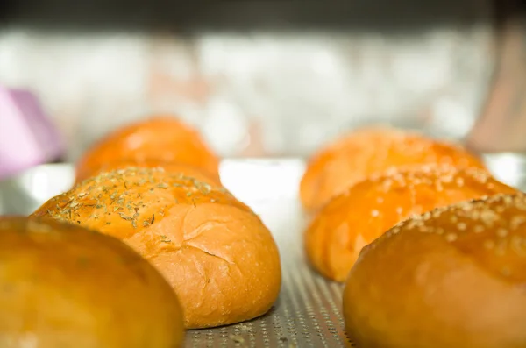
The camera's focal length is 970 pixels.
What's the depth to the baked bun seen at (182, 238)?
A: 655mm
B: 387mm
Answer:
B
